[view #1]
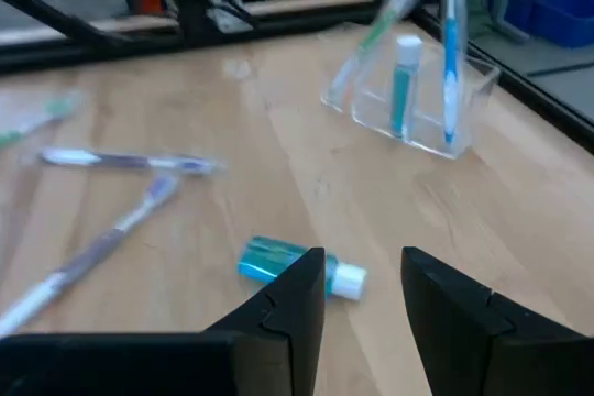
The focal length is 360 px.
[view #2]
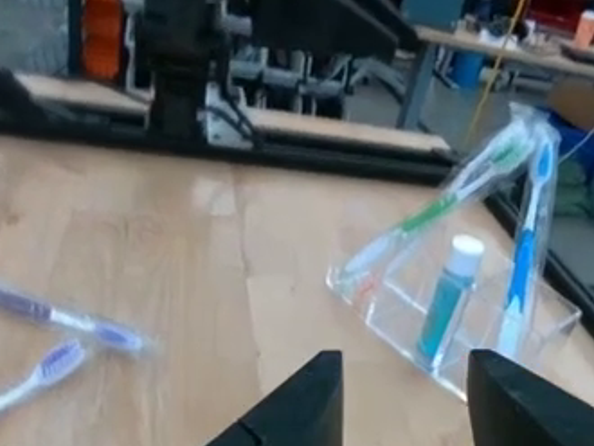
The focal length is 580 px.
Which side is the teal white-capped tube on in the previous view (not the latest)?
Right
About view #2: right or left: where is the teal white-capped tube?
Right
